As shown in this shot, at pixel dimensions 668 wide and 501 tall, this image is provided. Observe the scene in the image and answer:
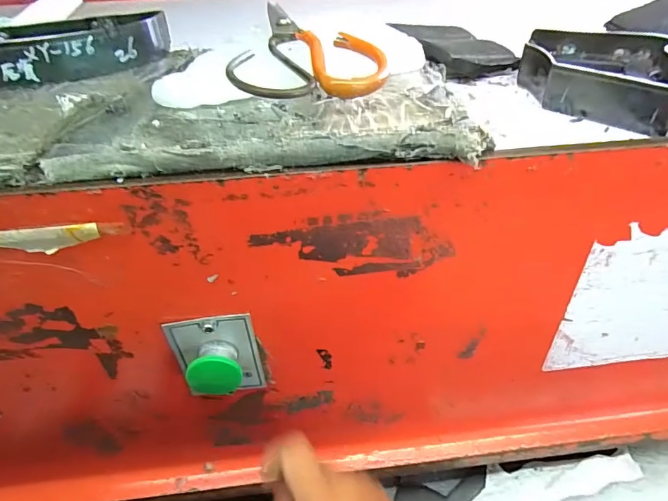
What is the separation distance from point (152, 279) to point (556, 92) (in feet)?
0.977

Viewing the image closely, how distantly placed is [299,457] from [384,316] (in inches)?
4.49

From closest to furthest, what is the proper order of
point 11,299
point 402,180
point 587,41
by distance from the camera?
point 402,180
point 11,299
point 587,41

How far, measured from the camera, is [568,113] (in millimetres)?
302

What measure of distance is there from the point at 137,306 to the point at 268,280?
0.092 metres

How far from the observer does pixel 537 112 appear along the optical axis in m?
0.309

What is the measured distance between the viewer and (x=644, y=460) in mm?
485

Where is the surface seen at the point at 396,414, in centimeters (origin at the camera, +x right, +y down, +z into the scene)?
(6.1, 15.9, 42.9)

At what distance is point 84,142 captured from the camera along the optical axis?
25.9cm

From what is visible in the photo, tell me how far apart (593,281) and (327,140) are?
9.17 inches

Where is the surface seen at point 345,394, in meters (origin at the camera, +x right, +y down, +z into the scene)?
(0.010, 0.128, 0.394)

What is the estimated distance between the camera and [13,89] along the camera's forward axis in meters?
0.327

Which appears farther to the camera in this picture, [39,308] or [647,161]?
[39,308]

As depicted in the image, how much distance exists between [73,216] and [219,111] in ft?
0.348

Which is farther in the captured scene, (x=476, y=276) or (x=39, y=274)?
(x=476, y=276)

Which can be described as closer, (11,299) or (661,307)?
(11,299)

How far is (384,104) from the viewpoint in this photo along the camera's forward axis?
11.05 inches

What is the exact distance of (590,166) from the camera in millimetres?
261

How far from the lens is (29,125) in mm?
274

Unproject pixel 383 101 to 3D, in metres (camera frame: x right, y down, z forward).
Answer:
(0.032, -0.097, 0.285)

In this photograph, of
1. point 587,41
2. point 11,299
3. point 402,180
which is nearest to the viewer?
point 402,180

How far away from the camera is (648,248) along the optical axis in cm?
31.2

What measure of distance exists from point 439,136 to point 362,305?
13.5 cm
